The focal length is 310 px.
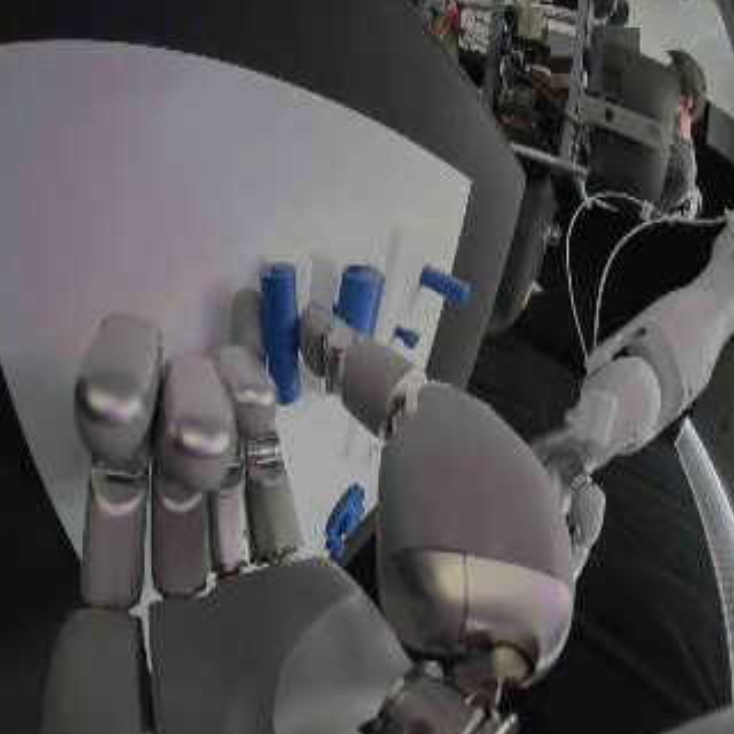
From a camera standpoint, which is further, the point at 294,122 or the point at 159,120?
the point at 294,122

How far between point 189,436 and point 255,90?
10.7 cm

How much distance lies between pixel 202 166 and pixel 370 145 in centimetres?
10.0

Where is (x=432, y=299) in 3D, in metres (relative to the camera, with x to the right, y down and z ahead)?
(0.069, -0.056, 0.319)

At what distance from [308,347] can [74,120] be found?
10.9cm

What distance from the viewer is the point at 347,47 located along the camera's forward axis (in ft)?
0.407

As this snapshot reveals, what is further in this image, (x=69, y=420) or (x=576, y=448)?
(x=576, y=448)

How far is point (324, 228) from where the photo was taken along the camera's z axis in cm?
15.4

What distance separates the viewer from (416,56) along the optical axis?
0.167m

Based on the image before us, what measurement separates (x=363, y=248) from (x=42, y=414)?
0.178m

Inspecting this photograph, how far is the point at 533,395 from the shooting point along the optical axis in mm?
2383

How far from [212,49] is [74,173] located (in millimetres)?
59

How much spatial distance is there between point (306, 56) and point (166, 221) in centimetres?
8.5

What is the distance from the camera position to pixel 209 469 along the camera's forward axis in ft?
0.194

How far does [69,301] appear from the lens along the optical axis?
0.067 metres

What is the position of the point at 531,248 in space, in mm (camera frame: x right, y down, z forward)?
(782, -438, 1333)

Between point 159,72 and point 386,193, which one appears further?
point 386,193

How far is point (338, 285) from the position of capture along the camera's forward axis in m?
0.180

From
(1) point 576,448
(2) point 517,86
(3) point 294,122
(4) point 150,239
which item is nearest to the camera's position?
(4) point 150,239

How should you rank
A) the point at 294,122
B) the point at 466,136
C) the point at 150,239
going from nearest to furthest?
1. the point at 150,239
2. the point at 294,122
3. the point at 466,136

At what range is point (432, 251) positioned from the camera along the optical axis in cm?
27.5

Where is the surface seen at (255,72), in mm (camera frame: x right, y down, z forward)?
(-38, -93, 94)

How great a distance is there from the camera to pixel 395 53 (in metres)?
0.152
